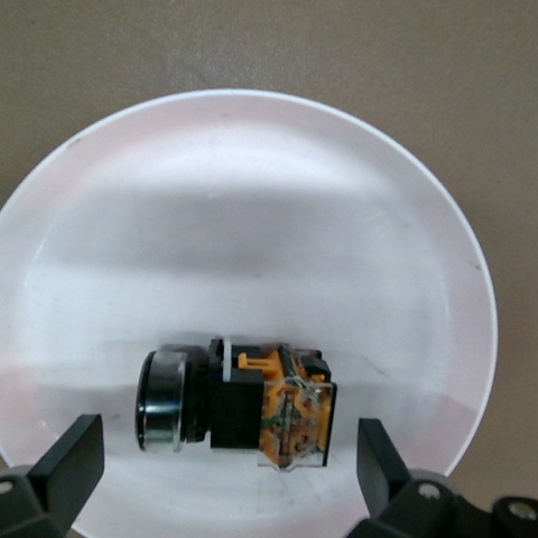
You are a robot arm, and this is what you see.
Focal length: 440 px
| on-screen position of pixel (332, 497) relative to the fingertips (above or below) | below |
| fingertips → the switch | 0.025m |
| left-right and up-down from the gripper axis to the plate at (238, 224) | right 0.002m / up 0.077m |
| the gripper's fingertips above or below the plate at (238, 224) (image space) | below |
